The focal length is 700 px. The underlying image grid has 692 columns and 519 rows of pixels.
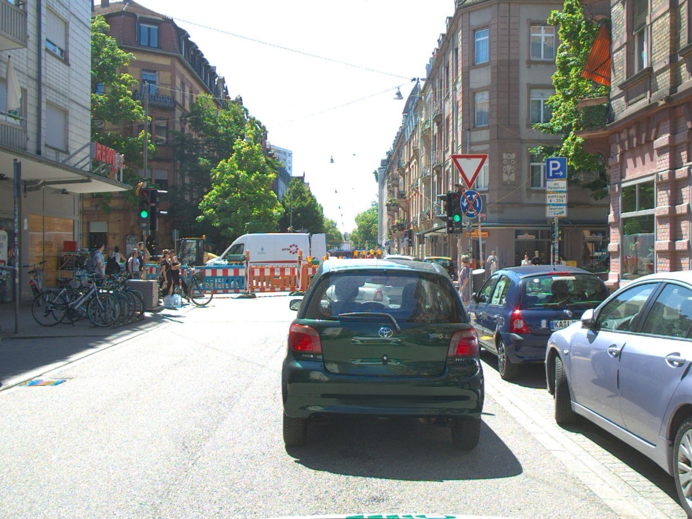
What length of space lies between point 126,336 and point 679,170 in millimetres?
11612

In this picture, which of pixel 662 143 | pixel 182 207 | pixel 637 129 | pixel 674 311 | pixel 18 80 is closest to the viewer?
pixel 674 311

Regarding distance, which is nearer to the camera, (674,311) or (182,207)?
(674,311)

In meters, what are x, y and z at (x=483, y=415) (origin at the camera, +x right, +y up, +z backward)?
(1.04, -1.13, -5.27)

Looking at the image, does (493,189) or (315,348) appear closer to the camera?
(315,348)

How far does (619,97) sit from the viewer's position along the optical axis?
17009mm

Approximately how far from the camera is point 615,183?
683 inches

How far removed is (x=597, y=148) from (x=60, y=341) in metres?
13.8

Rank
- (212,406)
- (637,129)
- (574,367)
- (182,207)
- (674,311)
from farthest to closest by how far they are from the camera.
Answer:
(182,207), (637,129), (212,406), (574,367), (674,311)

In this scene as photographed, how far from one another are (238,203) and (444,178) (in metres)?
14.7

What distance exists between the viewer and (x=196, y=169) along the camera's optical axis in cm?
4987

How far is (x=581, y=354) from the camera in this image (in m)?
6.00

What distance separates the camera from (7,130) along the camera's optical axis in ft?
55.8

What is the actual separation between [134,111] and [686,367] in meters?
45.2

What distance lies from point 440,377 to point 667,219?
1136 centimetres

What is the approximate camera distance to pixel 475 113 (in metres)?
41.4

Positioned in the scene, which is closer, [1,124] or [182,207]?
[1,124]

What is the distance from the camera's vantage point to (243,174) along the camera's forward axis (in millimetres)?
45432

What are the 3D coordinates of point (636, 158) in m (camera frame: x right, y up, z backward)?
(6.83, 2.27, -16.25)

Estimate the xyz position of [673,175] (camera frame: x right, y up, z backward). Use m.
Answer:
(6.82, 1.67, -14.37)

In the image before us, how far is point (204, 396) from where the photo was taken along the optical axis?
783 centimetres

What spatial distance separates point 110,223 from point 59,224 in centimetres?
2988

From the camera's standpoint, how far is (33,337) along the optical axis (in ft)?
44.4
